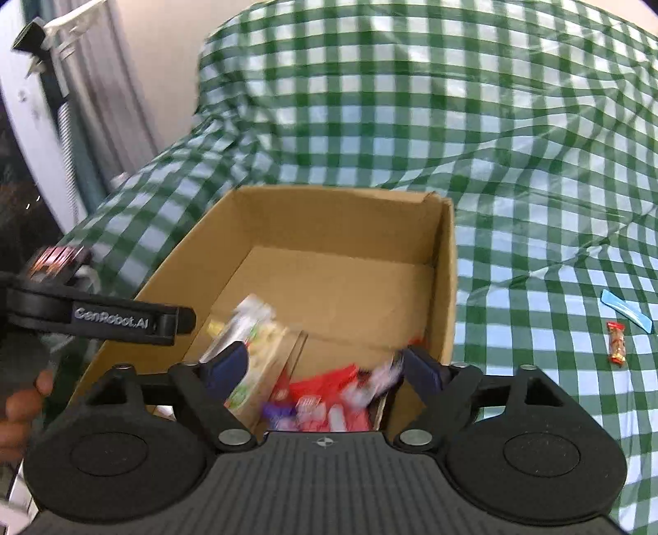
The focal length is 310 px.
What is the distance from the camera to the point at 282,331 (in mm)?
287

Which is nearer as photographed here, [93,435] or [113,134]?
[93,435]

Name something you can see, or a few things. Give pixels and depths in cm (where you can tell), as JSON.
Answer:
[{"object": "checked cloth", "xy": [535, 185], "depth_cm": 38.4}, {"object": "small wrapped candy", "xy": [616, 343]}]

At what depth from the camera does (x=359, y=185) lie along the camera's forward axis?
0.513m

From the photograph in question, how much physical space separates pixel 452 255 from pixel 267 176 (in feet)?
1.318

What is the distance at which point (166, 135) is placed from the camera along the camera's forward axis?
32.89 inches

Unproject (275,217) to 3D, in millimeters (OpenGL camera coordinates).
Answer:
(-68, 77, -404)

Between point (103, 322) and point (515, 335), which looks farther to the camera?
point (515, 335)

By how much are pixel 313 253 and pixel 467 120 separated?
0.331 metres

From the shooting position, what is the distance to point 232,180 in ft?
1.658

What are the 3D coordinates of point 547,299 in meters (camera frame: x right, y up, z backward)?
(0.290, -0.032, -0.327)

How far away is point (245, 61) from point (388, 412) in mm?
606

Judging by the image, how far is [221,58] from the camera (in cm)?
47.1

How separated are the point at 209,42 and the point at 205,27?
194 mm

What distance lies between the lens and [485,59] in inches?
14.15

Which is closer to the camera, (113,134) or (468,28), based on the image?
(468,28)

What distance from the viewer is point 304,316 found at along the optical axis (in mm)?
348

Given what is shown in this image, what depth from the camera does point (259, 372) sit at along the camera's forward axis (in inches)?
10.15
